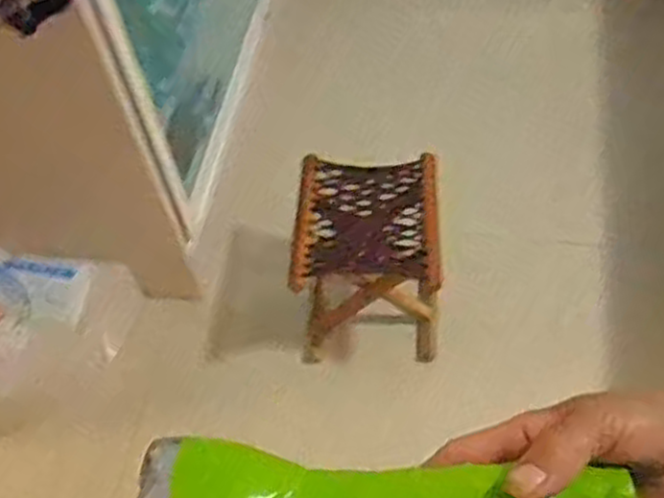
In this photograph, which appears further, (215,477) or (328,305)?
(328,305)

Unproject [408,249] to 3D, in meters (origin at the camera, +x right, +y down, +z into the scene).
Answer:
(0.133, 0.002, 1.298)

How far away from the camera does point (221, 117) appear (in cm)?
151.2

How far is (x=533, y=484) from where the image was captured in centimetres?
33.8

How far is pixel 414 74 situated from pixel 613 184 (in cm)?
78.2

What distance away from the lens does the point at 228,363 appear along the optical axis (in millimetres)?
1589

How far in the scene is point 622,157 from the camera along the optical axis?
172.2 cm

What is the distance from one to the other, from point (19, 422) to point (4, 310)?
209 mm

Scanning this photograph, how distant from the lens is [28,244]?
1545mm

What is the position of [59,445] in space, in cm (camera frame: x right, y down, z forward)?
(-51.6, 37.5, 146.6)

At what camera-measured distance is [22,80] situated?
1.41 meters

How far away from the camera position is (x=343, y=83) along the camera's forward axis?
87.63 inches

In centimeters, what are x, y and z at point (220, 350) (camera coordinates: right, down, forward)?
(-22.8, 21.1, 158.1)

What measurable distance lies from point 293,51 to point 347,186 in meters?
0.89

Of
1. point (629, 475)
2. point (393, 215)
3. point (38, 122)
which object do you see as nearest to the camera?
point (629, 475)

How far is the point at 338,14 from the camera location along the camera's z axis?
2.13 metres

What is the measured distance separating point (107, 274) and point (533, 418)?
1.20 metres

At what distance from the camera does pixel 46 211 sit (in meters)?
1.53

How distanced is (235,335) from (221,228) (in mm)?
224

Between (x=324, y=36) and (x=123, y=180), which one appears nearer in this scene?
(x=123, y=180)

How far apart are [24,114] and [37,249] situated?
10.69 inches

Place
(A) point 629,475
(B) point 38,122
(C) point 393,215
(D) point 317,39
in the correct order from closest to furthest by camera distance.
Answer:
(A) point 629,475, (C) point 393,215, (B) point 38,122, (D) point 317,39

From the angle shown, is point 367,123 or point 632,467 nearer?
point 632,467
